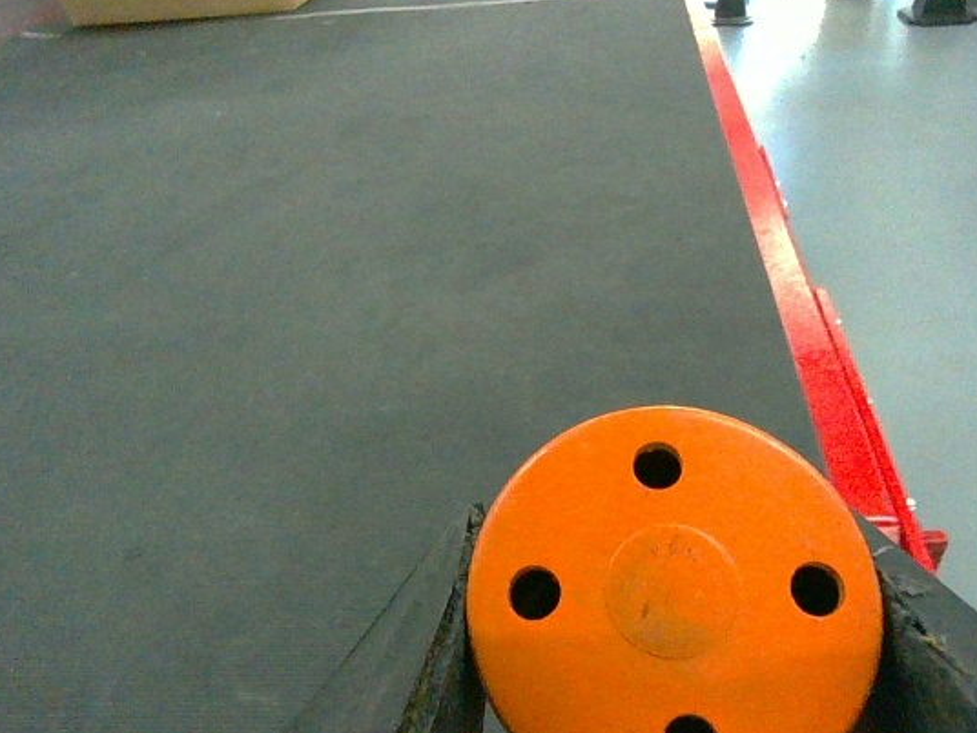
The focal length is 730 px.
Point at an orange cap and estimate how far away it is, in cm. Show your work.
Pixel: (677, 600)
Edge pixels: (484, 676), (866, 548)
Size in the image = sqrt((866 - 484)**2 + (676 - 548)**2) = 403 px
Real size ~ 4.3 cm
Distance = focal length * real size / size in the image = 730 * 4.3 / 403 = 7.8 cm
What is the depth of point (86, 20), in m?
1.41
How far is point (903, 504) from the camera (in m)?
0.37
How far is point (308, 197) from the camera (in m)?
0.74
